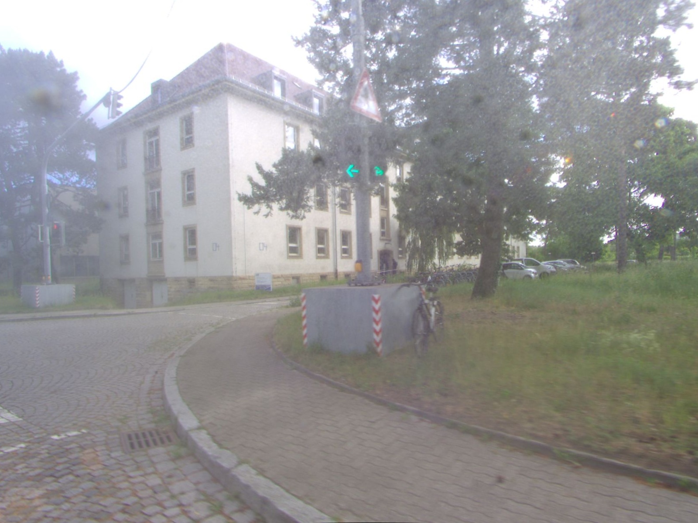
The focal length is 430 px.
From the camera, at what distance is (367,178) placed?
6.70m

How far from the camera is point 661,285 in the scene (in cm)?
1324

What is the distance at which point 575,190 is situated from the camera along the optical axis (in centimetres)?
4318

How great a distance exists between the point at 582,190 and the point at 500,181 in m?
41.2

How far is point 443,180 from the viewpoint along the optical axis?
26.7 meters

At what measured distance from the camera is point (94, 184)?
39446 millimetres

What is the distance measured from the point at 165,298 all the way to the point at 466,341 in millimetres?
28761

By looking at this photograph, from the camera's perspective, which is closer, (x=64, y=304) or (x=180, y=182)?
(x=64, y=304)

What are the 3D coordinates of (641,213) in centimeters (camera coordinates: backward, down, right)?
(-3870, -426, 2714)

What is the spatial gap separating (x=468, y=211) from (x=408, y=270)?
1463 cm

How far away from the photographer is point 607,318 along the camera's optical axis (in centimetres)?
812

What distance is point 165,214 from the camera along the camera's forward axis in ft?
98.7

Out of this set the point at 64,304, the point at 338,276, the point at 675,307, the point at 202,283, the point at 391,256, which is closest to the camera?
the point at 675,307

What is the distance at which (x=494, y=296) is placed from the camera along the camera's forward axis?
12.6 metres

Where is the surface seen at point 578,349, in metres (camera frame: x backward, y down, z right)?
(-5.42, 1.10, 2.99)

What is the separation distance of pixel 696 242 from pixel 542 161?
39499mm

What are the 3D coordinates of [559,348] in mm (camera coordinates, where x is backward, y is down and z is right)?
(-5685, 1141, 2863)

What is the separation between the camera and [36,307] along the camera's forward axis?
17.9 m

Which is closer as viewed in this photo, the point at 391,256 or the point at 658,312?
the point at 658,312

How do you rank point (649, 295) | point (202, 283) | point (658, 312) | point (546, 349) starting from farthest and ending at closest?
point (202, 283), point (649, 295), point (658, 312), point (546, 349)

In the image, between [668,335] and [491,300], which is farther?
[491,300]

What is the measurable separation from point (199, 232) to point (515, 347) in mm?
25099

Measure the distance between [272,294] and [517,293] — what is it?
14409 mm
